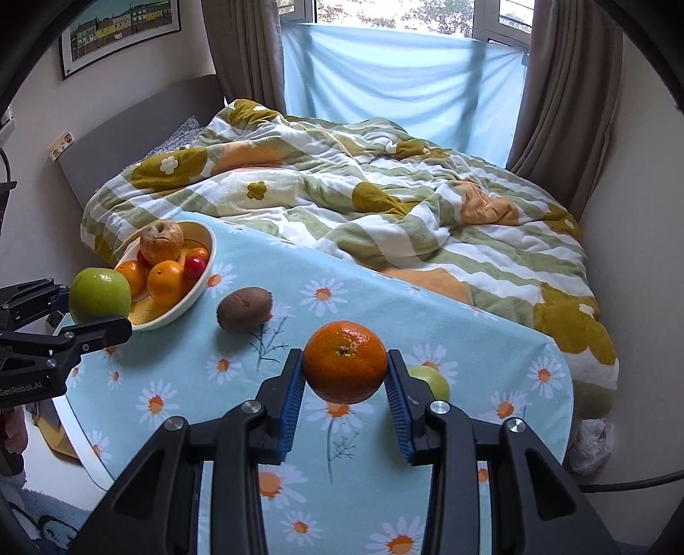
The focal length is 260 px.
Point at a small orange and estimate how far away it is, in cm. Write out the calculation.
Location: (345, 357)
Edge pixels: (302, 362), (386, 362)
Size in the image = 386 − 302 = 84 px
True size ≈ 3.4 cm
Depth = focal length × true size / size in the image = 260 × 3.4 / 84 = 10.5 cm
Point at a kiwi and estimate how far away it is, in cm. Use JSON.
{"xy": [243, 311], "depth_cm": 25.5}
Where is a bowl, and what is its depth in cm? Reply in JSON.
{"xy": [196, 232], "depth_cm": 35.0}
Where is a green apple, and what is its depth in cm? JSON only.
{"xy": [443, 392], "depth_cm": 19.1}
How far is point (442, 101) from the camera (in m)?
0.983
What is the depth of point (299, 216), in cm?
65.9
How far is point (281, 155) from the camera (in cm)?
81.3
